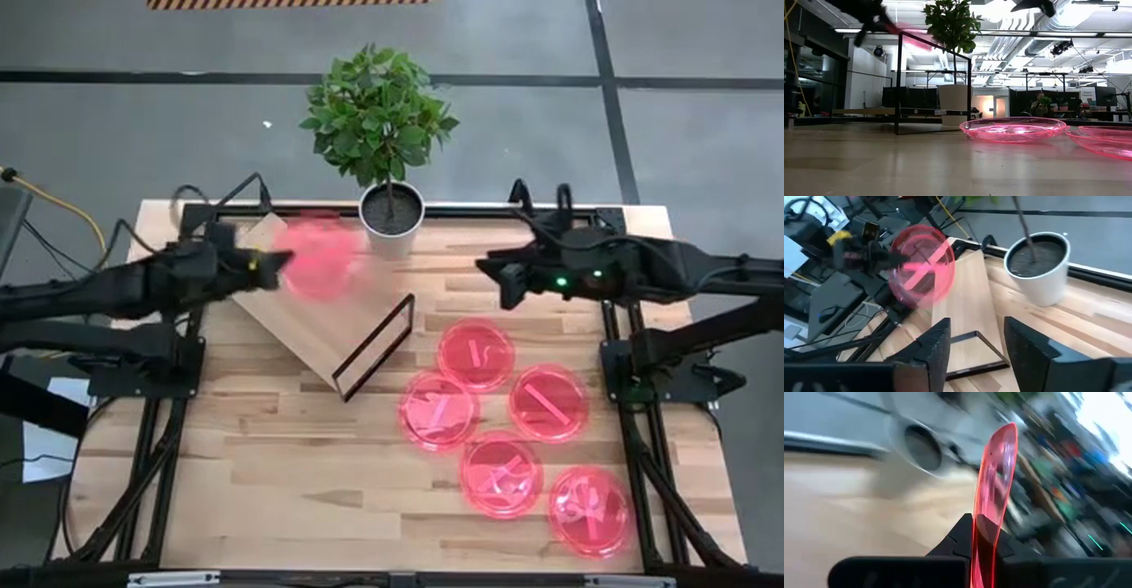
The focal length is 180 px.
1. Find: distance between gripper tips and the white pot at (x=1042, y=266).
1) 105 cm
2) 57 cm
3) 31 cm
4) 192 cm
3
